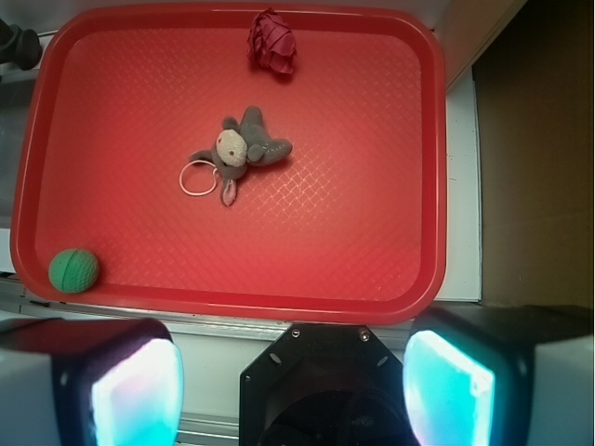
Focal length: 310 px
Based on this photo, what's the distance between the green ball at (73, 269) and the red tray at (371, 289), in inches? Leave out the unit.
10.8
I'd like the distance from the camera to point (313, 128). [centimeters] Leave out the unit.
30.5
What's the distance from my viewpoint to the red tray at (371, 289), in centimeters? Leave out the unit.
29.1
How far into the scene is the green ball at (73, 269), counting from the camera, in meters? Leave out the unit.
0.266
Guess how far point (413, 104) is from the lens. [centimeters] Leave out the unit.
30.5
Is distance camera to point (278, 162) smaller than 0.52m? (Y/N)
Y
